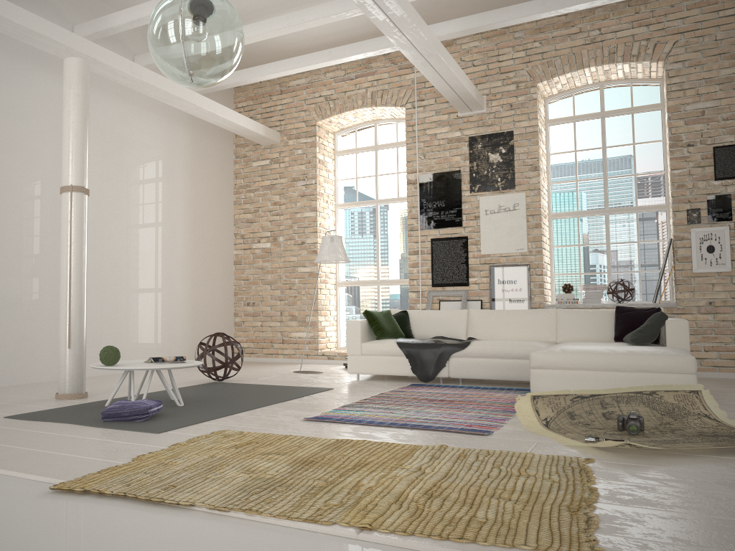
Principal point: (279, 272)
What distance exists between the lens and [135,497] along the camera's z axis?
257cm

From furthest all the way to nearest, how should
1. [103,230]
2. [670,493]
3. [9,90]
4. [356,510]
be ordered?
[103,230], [9,90], [670,493], [356,510]

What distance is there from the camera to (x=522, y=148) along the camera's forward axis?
8385 mm

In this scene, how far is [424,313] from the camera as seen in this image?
7623 millimetres

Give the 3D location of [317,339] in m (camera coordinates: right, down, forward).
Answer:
(0.58, 1.03, 9.75)

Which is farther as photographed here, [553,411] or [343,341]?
[343,341]

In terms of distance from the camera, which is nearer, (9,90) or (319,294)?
(9,90)

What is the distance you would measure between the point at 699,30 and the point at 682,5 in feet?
1.23

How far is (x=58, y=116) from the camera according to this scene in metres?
7.54

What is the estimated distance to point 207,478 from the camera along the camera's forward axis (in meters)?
2.85

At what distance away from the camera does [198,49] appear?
123 inches

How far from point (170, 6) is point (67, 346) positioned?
138 inches

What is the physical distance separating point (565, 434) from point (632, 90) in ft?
20.9

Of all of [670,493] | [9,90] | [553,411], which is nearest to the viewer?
[670,493]

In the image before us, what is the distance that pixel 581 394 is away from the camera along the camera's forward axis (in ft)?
13.9

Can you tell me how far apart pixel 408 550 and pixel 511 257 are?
22.8ft

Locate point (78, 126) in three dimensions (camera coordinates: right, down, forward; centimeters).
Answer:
(-183, -133, 584)

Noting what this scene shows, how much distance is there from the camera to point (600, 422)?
409cm

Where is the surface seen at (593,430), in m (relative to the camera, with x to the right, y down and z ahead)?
(1.93, 0.98, 3.94)

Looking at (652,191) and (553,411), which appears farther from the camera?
(652,191)

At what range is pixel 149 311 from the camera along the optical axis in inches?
345

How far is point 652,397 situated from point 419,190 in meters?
5.20

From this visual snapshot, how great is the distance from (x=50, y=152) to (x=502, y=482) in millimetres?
6334
